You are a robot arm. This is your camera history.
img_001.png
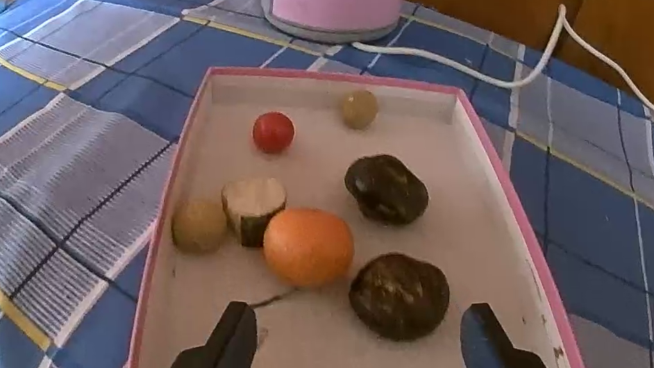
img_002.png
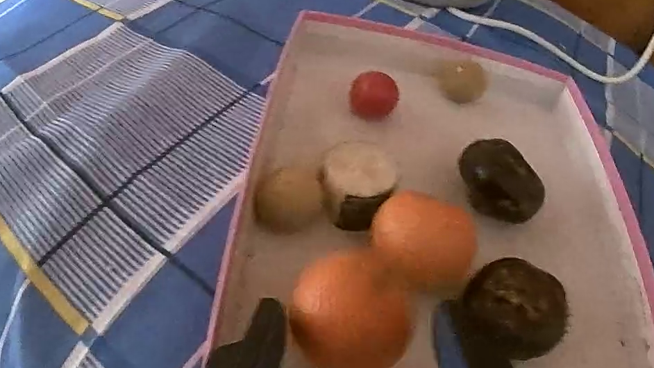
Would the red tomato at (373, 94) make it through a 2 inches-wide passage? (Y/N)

Y

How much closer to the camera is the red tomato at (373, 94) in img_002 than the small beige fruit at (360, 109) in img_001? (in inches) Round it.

3

